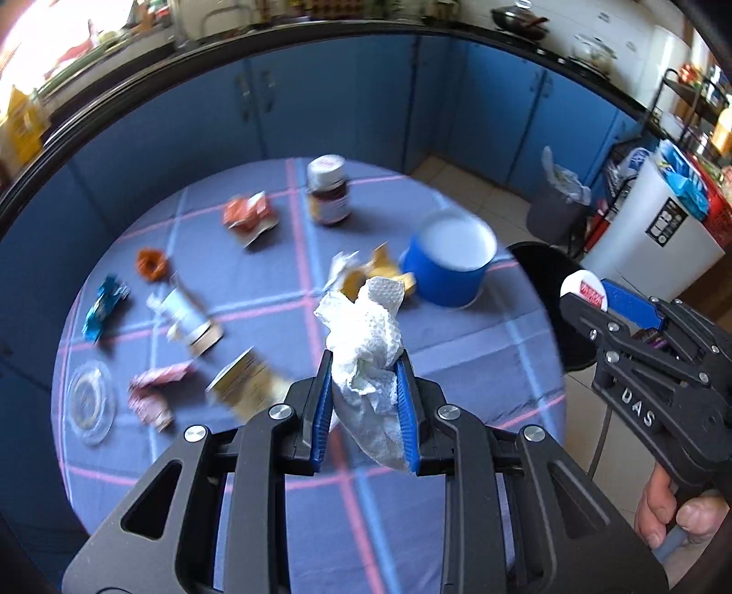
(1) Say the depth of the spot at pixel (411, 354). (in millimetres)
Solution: About 222 millimetres
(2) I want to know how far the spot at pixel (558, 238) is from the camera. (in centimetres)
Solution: About 109.1 centimetres
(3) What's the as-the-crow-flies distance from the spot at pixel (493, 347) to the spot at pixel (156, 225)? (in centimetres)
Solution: About 42.3 centimetres
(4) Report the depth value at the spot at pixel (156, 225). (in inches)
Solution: About 11.7 inches
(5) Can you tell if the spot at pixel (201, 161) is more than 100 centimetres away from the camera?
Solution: No
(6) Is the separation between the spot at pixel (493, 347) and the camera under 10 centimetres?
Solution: No
